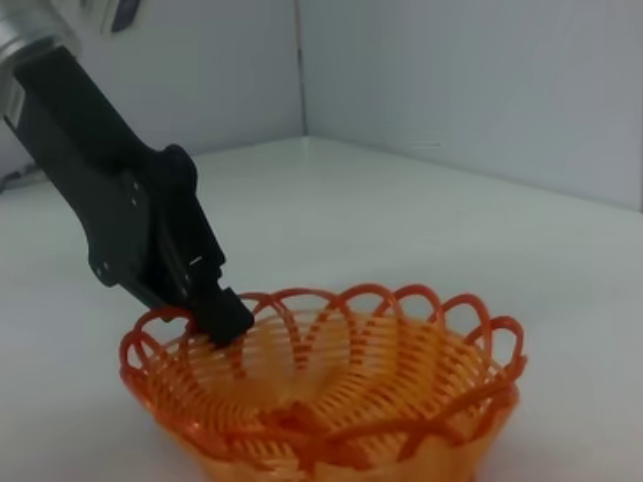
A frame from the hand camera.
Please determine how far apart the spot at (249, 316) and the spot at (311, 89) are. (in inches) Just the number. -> 23.2
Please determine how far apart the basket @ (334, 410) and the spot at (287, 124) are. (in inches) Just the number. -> 24.9
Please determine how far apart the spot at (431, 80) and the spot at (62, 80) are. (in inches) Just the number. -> 19.3
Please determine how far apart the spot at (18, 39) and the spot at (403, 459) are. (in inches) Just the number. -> 8.1
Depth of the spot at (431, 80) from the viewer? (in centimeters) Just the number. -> 84.3
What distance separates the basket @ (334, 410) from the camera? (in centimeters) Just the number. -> 41.4
